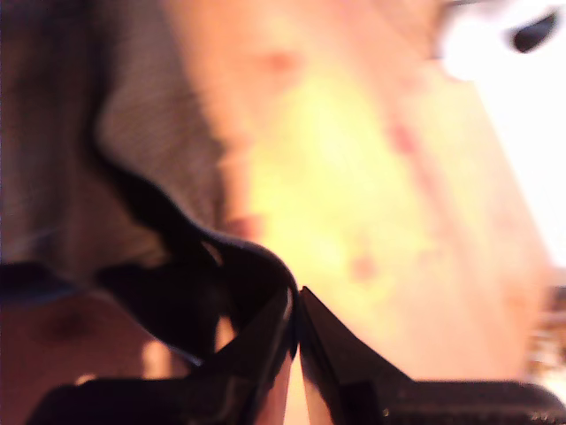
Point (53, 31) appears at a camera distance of 19.5 cm.
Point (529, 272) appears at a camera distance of 51.1 cm.
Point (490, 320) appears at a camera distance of 42.9 cm.
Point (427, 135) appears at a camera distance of 40.8 cm.
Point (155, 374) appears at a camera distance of 19.8 cm.
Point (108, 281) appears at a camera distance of 18.9 cm.
